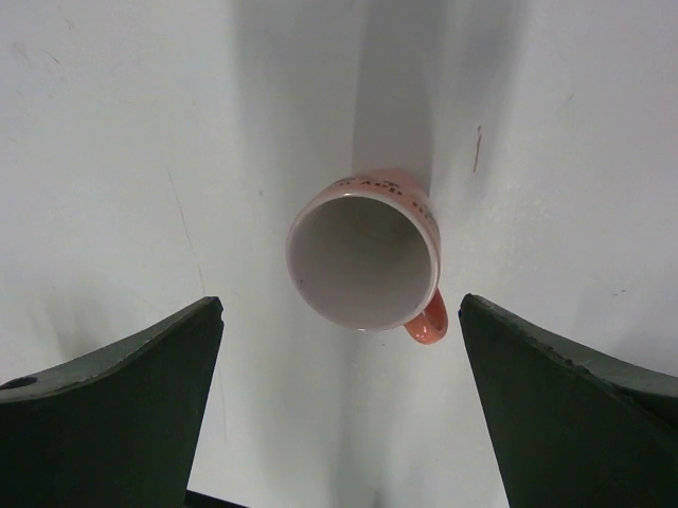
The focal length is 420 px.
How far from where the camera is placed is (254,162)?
267 millimetres

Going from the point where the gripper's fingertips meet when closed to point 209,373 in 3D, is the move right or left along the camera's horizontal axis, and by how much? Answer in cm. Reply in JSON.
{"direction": "left", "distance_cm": 4.3}

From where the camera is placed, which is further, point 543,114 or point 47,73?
point 47,73

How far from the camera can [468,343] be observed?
5.62 inches

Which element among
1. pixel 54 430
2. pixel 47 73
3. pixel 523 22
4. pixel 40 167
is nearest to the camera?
pixel 54 430

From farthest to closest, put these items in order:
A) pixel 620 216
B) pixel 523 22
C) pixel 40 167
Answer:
pixel 40 167 > pixel 620 216 > pixel 523 22

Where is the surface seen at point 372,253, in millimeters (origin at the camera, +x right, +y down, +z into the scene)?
(16, -2, 236)

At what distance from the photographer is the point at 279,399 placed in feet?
1.157

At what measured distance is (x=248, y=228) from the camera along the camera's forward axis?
0.947 feet

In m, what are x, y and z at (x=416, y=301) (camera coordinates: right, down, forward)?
(0.032, 0.020, 0.184)

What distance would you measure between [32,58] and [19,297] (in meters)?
0.224

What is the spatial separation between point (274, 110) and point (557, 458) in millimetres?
227

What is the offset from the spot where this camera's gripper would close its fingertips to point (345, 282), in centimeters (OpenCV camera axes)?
(0.2, -0.4, 5.8)

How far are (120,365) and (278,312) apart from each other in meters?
0.229

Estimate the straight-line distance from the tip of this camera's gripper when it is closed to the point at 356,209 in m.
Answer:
0.113

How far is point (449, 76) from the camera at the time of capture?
218 millimetres

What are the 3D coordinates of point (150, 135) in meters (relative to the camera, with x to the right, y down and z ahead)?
(-0.130, -0.082, 0.278)

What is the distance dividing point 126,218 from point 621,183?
32.7 centimetres

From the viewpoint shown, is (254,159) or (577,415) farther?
(254,159)

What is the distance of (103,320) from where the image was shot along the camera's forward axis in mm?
367

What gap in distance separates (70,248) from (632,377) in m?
0.388

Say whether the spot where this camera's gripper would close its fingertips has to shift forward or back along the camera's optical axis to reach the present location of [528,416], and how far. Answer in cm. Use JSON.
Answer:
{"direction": "back", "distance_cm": 5.3}

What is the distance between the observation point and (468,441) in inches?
12.60

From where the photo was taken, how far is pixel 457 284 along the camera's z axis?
0.875 feet

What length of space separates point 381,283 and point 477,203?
8.1cm

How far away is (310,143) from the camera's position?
252 millimetres
